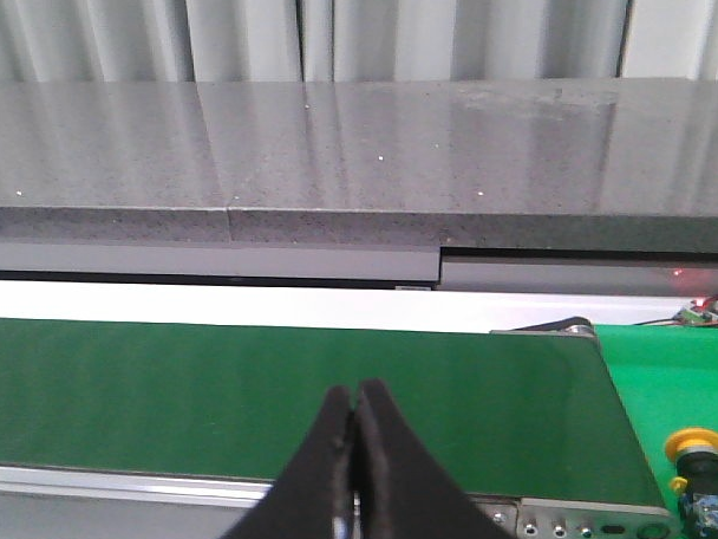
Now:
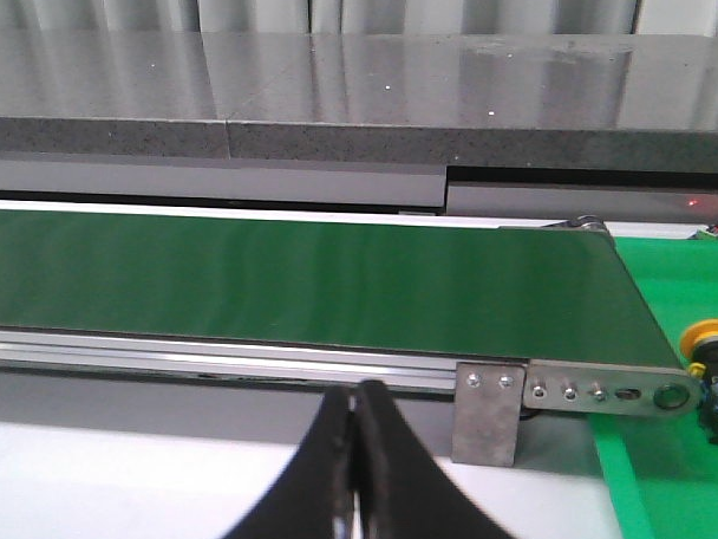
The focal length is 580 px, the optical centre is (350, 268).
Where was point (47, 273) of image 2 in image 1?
[65, 400]
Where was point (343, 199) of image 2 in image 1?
[340, 274]
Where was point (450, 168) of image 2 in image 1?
[443, 248]
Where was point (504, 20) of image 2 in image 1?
[493, 58]
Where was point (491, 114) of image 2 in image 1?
[481, 194]
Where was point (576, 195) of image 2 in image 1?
[565, 270]
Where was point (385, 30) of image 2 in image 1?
[376, 76]
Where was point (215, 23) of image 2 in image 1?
[210, 69]
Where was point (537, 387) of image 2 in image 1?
[529, 524]
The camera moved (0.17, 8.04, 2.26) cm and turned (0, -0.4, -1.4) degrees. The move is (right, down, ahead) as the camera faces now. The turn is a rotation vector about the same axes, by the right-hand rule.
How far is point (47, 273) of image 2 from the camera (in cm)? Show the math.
Same point in image 1: (65, 400)
Lens distortion: small
Without the rotation = (65, 400) rotated by (0, 0.4, 1.4) degrees = (67, 393)
Disparity in y = 393 - 273 = 120 px
Pixels from centre = 393 - 268 = 125 px
Depth = (focal length * move down - pixels from centre * move ahead) / disparity = (580 * 8.04 - 125 * 2.26) / 120 = (4663.2 - 282.5) / 120 = 4380.7 / 120 = 36.5 cm
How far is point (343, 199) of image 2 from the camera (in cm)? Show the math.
Same point in image 1: (340, 274)
Lens distortion: small
Without the rotation = (340, 274) rotated by (0, 0.4, 1.4) degrees = (344, 274)
Disparity in y = 274 - 199 = 75 px
Pixels from centre = 274 - 268 = 6 px
Depth = (focal length * move down - pixels from centre * move ahead) / disparity = (580 * 8.04 - 6 * 2.26) / 75 = (4663.2 - 13.56) / 75 = 4649.64 / 75 = 62.0 cm
